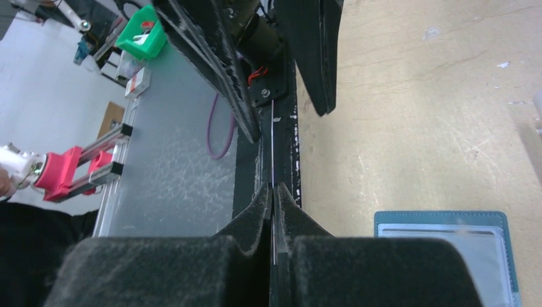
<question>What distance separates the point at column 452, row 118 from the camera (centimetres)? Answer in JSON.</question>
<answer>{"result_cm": 26.4}</answer>
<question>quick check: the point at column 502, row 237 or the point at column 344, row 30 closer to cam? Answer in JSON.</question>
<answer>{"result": "point at column 502, row 237"}</answer>
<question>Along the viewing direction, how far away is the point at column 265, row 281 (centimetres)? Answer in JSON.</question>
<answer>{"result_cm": 5.8}</answer>
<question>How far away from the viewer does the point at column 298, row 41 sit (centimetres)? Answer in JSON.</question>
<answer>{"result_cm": 14.1}</answer>
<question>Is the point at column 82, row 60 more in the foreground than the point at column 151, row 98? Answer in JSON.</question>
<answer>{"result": false}</answer>
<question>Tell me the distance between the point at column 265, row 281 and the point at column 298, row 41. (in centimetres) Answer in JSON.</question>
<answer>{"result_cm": 11.9}</answer>
